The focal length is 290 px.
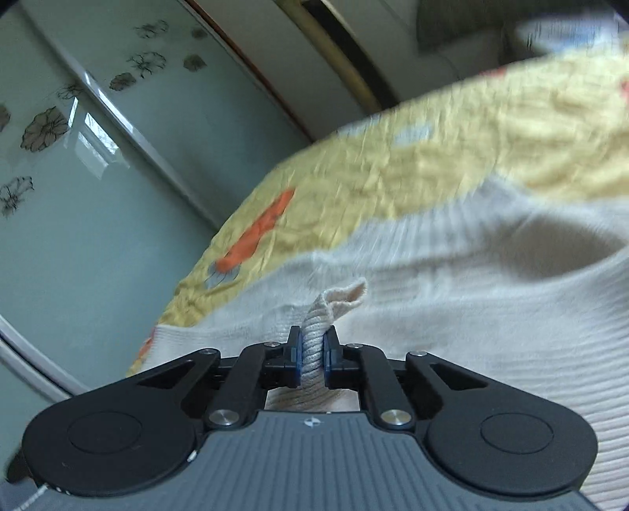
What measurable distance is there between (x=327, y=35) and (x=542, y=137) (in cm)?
75.0

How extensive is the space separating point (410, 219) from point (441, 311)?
10.6 centimetres

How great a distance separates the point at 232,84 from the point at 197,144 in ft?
1.45

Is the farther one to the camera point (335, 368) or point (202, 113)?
point (202, 113)

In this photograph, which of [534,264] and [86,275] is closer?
[534,264]

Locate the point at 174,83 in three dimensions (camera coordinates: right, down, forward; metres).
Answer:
(-0.542, -0.713, 0.913)

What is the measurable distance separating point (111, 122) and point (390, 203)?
965mm

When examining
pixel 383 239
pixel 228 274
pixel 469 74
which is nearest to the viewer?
pixel 383 239

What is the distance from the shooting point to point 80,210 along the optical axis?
0.65 meters

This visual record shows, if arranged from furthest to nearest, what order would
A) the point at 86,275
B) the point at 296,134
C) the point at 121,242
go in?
the point at 296,134 > the point at 121,242 > the point at 86,275

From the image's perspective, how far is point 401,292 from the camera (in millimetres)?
202

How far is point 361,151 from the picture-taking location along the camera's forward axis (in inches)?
18.44

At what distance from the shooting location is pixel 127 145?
0.78 metres

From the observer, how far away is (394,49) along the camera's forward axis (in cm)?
96.5

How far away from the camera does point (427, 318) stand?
0.551 ft

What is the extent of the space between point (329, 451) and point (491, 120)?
396 mm

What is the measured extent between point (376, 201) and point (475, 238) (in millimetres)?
155

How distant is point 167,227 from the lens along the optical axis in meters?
0.87

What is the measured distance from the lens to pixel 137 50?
2.553 ft

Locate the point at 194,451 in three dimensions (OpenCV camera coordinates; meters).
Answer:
(-0.022, 0.036, 0.044)

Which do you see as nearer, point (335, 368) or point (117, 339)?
point (335, 368)

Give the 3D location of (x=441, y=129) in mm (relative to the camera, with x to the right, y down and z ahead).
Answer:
(184, -189, 352)

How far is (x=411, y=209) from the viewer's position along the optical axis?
10.76 inches
